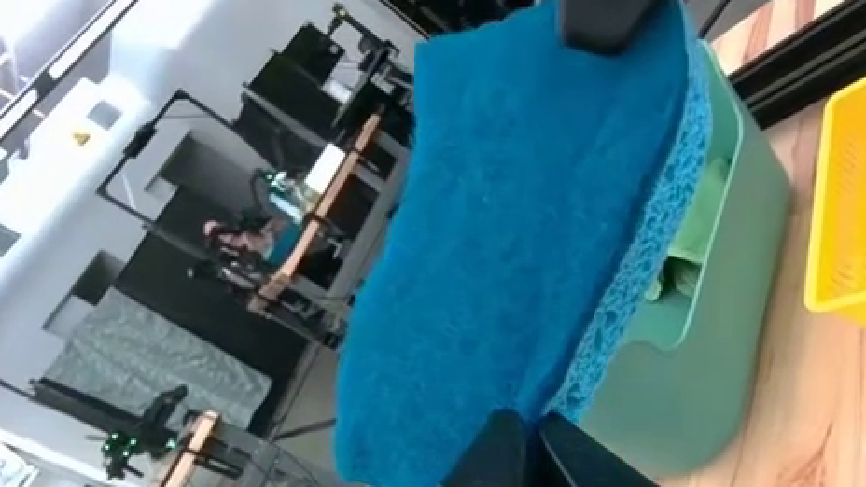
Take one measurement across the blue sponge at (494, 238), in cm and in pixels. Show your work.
Actual size: about 5.3 cm
Edges: (397, 214), (650, 277)
Apparent size = sqrt((650 - 397)^2 + (277 - 214)^2) = 261 px
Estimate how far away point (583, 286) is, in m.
0.11
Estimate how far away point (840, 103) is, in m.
0.34
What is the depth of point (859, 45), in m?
0.42
